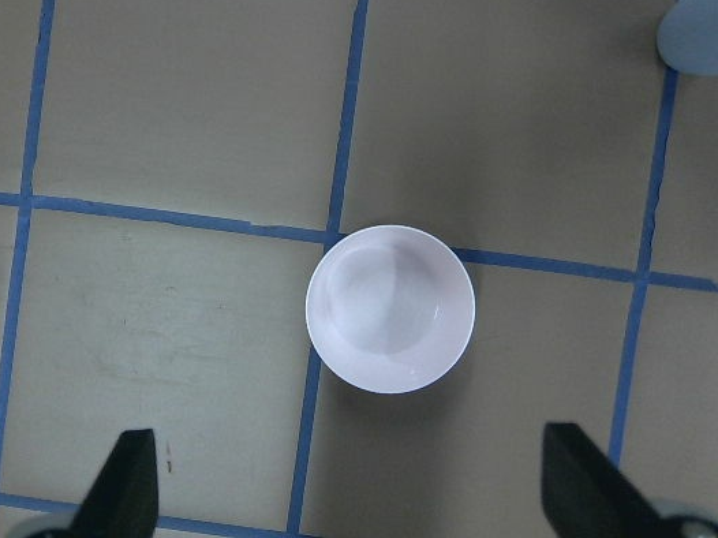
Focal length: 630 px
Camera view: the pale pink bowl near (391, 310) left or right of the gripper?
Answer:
right
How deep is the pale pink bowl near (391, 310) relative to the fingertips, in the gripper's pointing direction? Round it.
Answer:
0.32 m
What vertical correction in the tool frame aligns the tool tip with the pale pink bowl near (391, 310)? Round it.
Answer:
down by 0.05 m
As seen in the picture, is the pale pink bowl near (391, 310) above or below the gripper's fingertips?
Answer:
above
